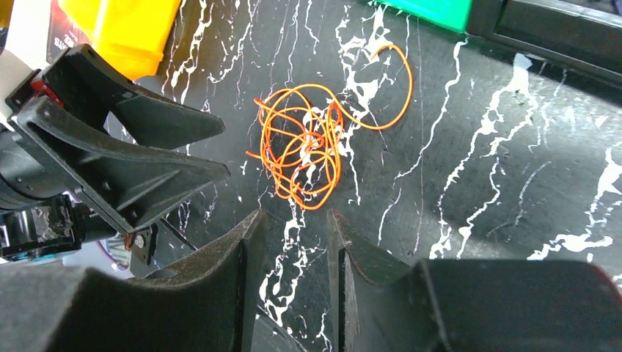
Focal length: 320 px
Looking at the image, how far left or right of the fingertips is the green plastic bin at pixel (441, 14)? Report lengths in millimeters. Right: 81 millimetres
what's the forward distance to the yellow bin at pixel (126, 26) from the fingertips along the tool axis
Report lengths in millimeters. Approximately 269 millimetres
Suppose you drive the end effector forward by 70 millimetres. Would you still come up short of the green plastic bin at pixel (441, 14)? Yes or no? Yes
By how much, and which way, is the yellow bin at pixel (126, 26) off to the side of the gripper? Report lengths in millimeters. Left: 191 millimetres
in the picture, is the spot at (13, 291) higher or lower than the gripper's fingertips Lower
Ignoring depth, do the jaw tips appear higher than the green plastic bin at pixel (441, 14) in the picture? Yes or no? No
